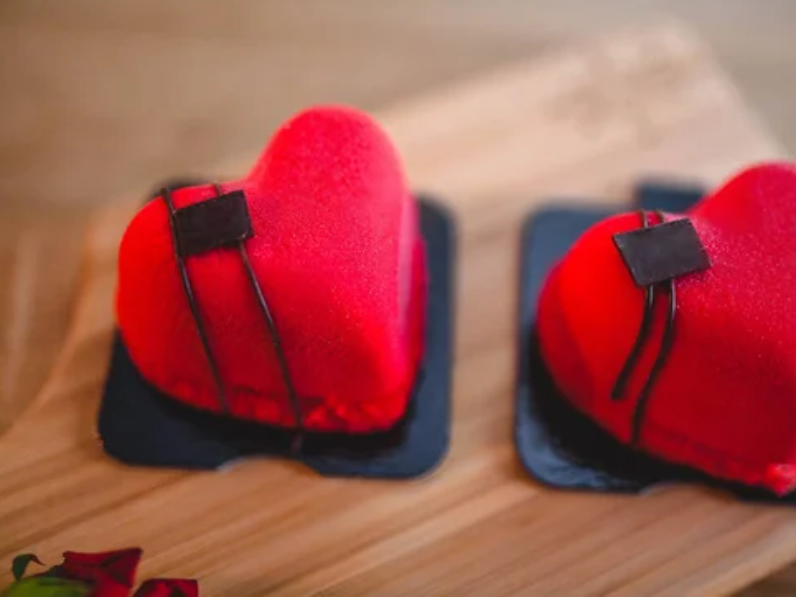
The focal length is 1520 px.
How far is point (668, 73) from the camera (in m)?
0.476
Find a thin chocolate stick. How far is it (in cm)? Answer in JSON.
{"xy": [193, 302], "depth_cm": 36.3}
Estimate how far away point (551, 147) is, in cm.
46.0
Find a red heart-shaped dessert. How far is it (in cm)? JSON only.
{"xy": [716, 332], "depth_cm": 36.1}
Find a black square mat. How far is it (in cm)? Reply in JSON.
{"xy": [328, 454], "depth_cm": 39.0}
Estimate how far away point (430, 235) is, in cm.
43.6
